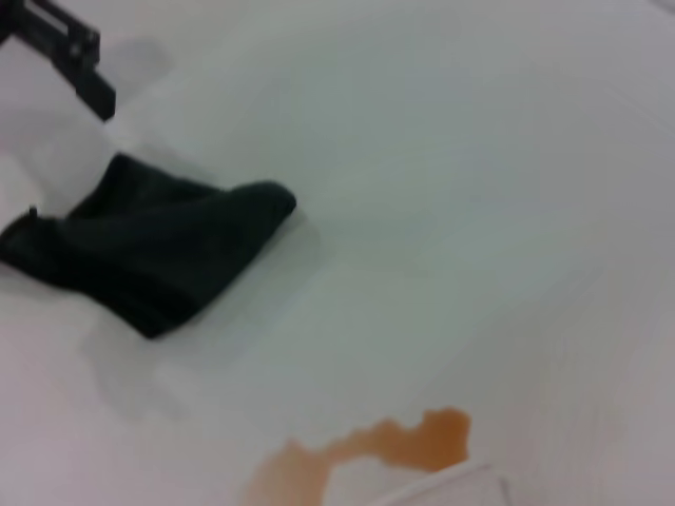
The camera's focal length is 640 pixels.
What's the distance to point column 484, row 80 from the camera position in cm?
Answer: approximately 41.6 cm
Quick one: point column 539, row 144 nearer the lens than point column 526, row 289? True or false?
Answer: false
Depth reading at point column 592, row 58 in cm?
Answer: approximately 42.6 cm
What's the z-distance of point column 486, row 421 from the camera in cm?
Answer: approximately 28.8 cm
